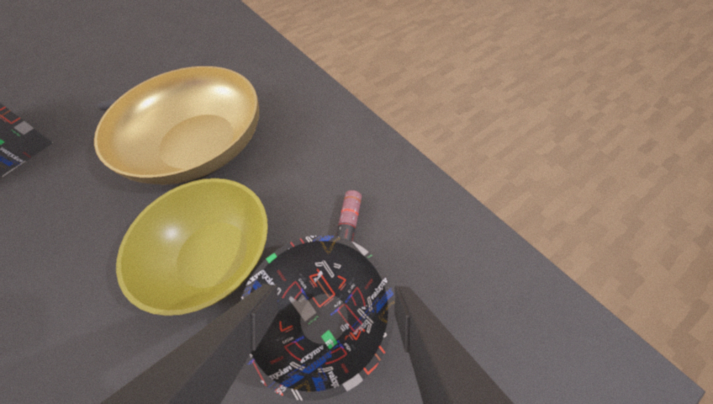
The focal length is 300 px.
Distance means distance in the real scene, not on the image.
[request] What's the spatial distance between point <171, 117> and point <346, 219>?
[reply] 237 millimeters.
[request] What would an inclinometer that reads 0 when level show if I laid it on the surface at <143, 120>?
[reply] 36°.
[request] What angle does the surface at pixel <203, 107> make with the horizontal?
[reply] 23°.
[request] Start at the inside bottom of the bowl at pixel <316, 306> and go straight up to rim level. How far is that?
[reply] 36 millimeters.
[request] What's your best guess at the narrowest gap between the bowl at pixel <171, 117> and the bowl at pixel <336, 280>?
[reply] 106 millimeters.
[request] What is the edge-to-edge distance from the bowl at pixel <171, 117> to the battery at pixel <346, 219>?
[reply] 104 millimeters.
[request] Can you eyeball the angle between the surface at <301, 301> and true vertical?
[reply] 45°.
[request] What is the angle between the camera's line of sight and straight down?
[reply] 32°.
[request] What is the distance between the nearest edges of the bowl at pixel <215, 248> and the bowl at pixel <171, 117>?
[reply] 9 millimeters.
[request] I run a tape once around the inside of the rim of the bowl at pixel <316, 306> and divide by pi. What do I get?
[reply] 88 millimeters.
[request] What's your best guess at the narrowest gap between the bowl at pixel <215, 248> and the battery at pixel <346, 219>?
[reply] 52 millimeters.
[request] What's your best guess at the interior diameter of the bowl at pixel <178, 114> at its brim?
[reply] 145 millimeters.
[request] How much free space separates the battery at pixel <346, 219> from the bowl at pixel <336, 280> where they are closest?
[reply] 18 millimeters.
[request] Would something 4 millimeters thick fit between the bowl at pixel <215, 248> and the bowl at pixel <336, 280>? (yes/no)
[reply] Yes.
